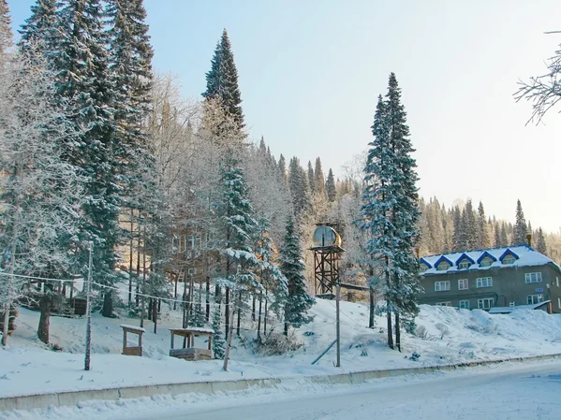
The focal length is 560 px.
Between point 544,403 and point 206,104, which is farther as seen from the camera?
point 206,104

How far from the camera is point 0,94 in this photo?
82.5ft

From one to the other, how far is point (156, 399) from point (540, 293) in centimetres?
6002

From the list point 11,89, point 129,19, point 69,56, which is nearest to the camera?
point 11,89

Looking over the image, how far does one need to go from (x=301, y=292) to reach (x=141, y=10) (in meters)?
25.8

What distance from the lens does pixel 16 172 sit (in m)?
25.6

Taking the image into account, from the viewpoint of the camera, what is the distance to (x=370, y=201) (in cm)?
3868

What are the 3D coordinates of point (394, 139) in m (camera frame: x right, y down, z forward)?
(8.03, -4.93, 39.24)

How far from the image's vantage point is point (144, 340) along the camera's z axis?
32.4m

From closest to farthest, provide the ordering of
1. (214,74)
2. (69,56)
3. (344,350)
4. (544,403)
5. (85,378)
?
(544,403), (85,378), (69,56), (344,350), (214,74)

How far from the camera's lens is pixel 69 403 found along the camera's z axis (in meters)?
15.6

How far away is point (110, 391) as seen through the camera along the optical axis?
55.2 ft

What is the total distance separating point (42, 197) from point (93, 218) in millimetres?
5667

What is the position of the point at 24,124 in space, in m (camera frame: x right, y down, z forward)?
(-11.99, -4.00, 26.21)

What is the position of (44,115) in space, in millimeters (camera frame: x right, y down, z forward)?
(-10935, -4383, 25900)

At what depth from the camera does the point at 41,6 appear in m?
37.4

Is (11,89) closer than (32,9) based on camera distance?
Yes

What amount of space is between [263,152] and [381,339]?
34.4m

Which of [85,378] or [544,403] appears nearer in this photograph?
[544,403]

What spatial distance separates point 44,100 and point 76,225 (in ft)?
21.1

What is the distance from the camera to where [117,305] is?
38.4m

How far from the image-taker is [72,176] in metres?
26.3

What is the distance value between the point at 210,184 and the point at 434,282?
4326cm
